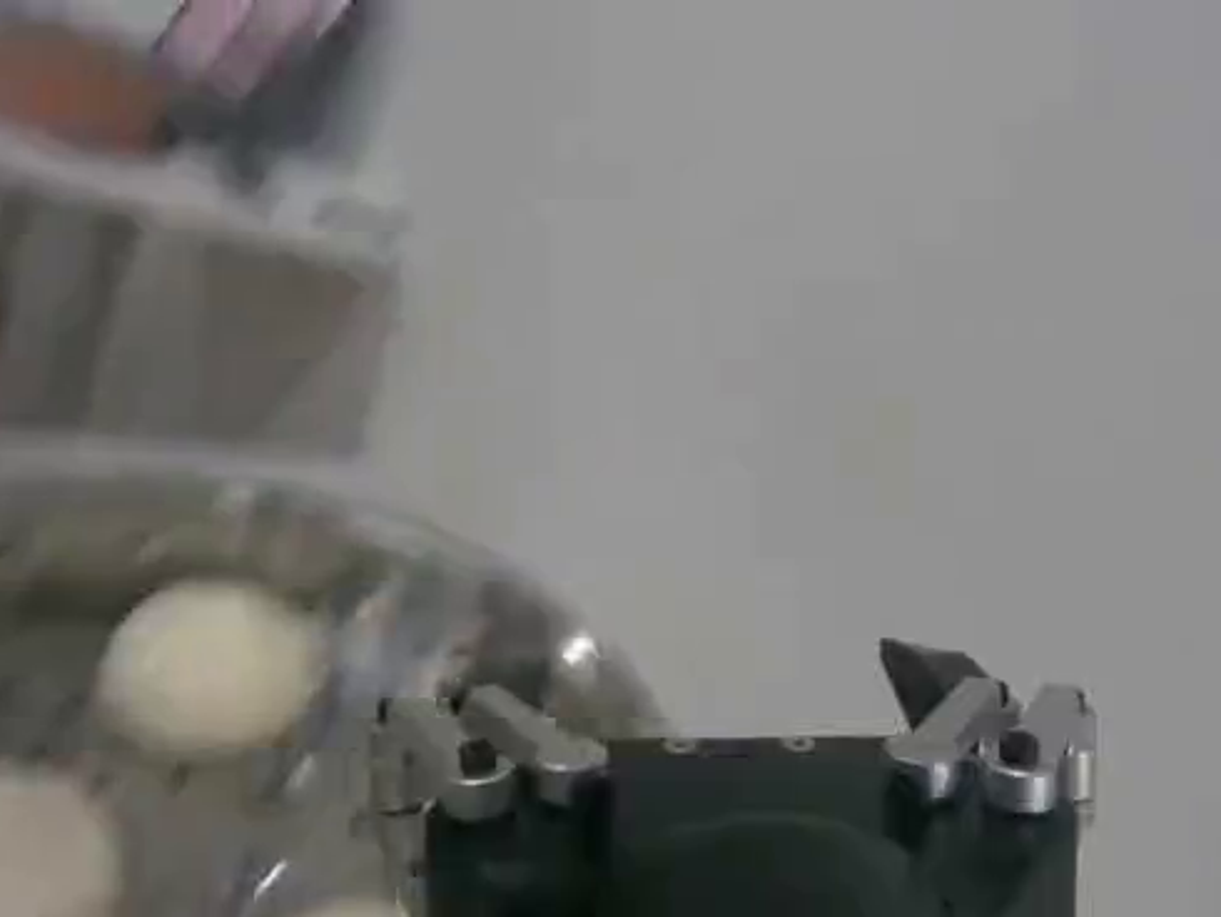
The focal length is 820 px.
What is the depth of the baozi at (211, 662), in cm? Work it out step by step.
Physical size ≈ 6.6 cm
Opposite edges: (211, 581), (211, 756)
Size in the image = 756 − 581 = 175 px
Depth = focal length × physical size / size in the image = 820 × 6.6 / 175 = 30.9 cm
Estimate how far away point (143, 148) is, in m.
0.744
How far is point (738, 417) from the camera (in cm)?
57.9
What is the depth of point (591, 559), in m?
0.650
